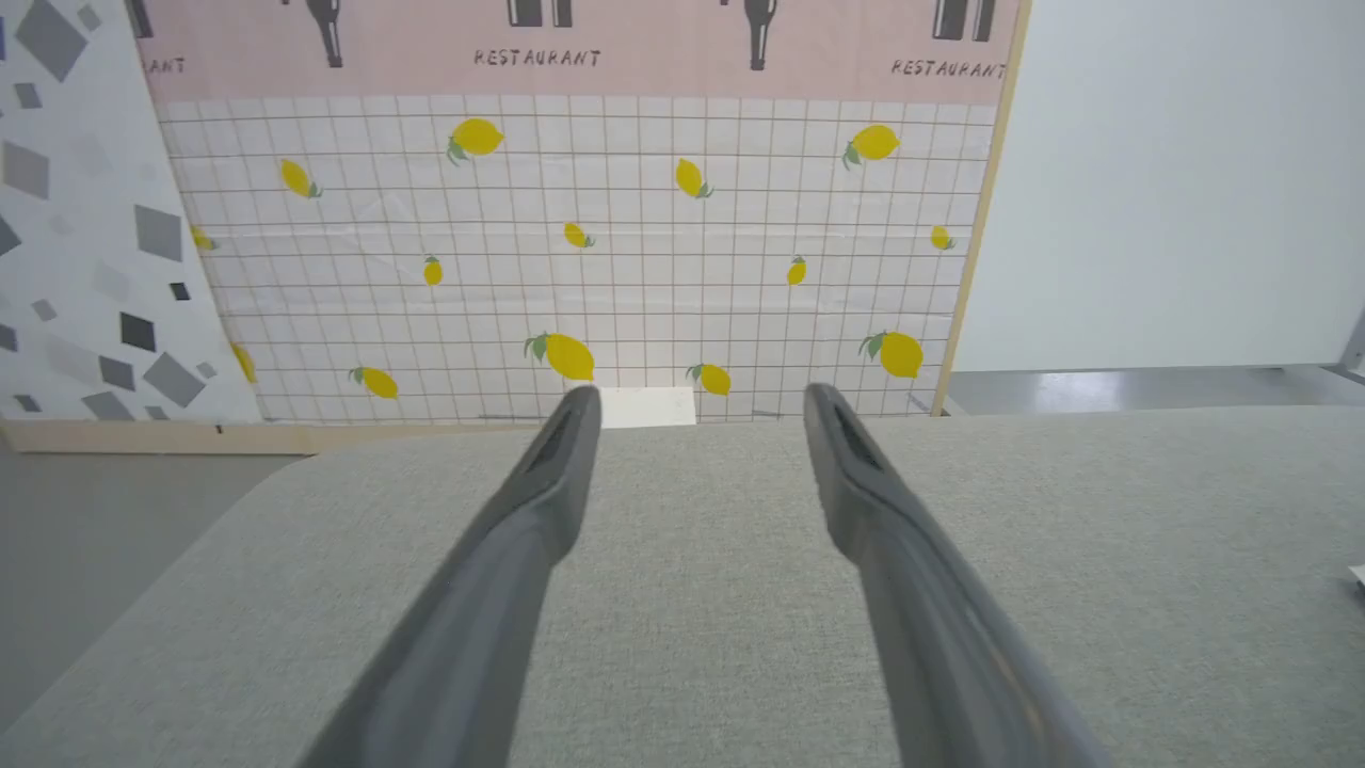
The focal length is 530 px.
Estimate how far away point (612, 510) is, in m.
0.331
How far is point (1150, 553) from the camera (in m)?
0.284
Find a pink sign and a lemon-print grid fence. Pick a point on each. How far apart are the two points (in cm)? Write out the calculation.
Pink sign: pixel (249, 49), depth ≈ 70.6 cm
Lemon-print grid fence: pixel (675, 297), depth ≈ 88.3 cm
Difference across the image ≈ 67.4 cm
Depth difference = 88.3 - 70.6 = 17.7 cm
Distance = √(difference across the image² + depth difference²) = √(67.4² + 17.7²) = 69.7 cm
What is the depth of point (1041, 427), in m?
0.423
